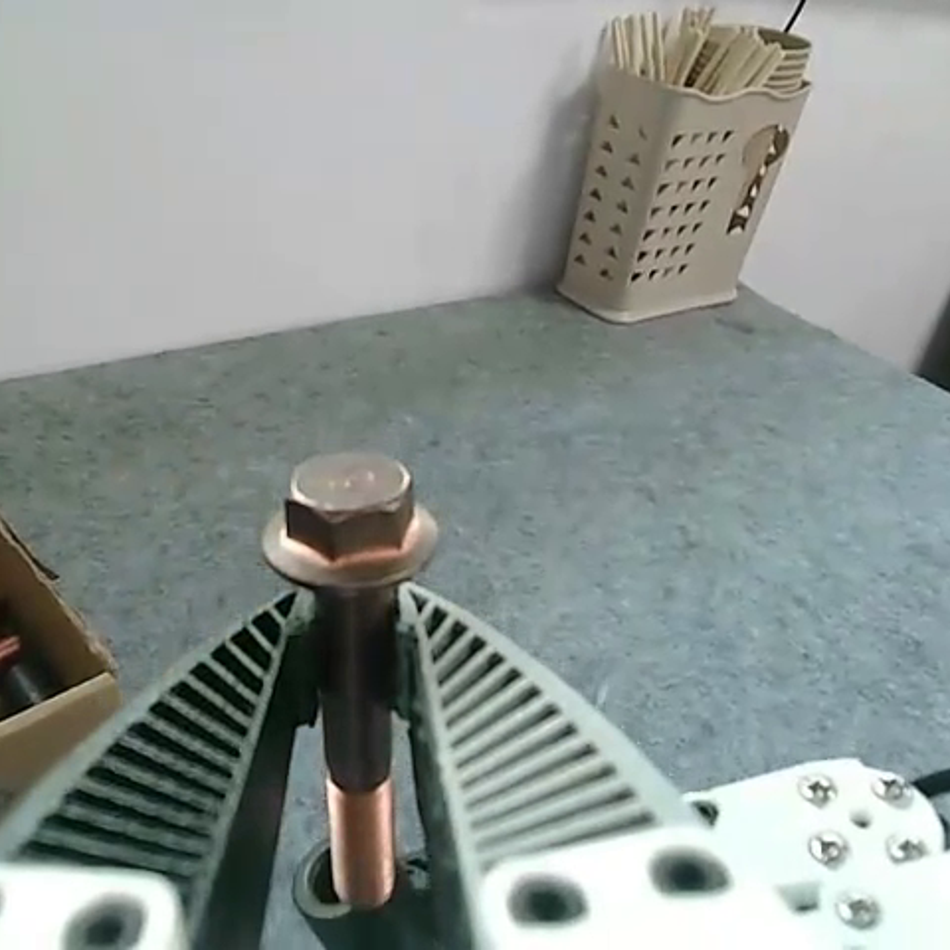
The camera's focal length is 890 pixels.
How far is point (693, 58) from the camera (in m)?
0.635
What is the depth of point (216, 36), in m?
0.450
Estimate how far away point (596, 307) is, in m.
0.674
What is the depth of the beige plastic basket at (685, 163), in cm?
63.7
